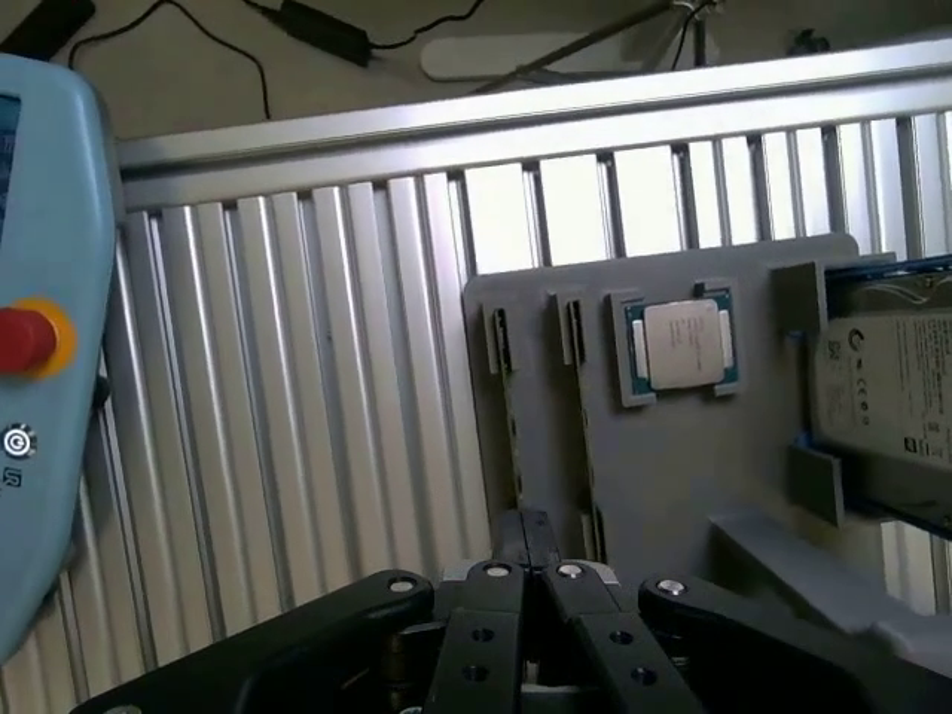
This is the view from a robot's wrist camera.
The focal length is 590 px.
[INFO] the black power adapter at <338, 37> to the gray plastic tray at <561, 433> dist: 1.108 meters
